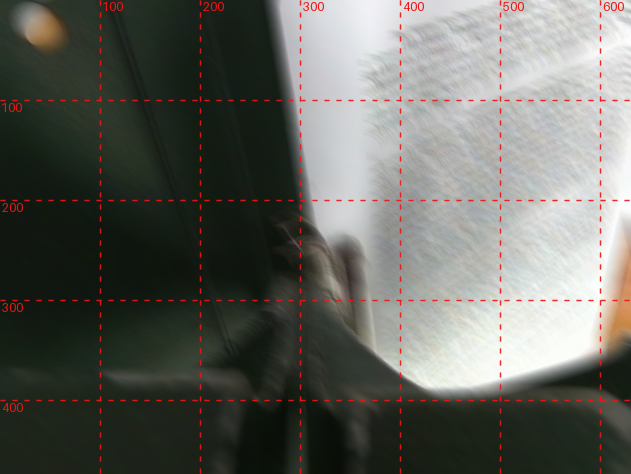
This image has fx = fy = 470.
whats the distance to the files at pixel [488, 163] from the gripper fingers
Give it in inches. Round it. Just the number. 4
